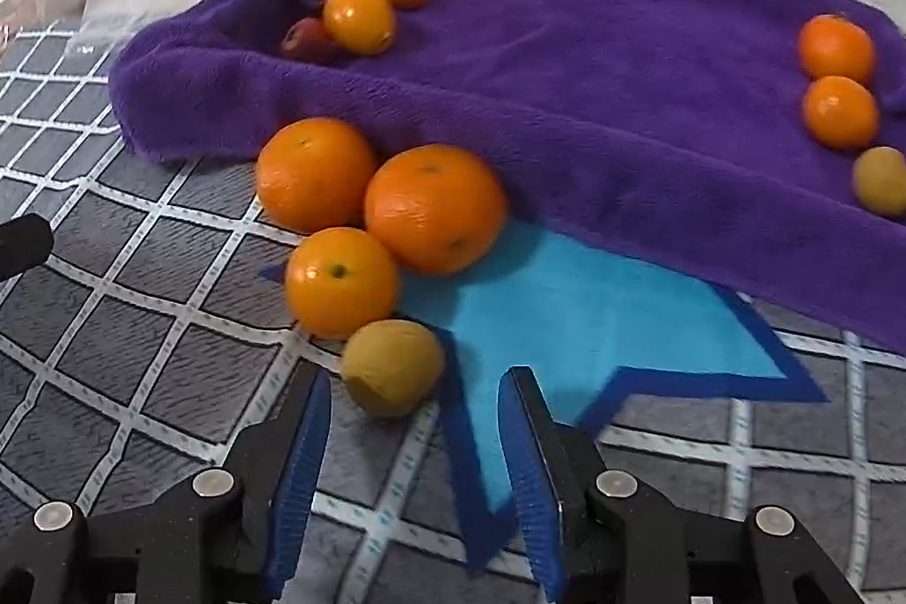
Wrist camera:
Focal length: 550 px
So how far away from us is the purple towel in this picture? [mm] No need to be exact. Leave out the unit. 212
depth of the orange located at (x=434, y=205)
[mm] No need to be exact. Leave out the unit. 144
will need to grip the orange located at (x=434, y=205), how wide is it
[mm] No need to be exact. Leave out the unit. 38
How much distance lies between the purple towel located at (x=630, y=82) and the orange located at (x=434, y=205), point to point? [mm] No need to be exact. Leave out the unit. 124
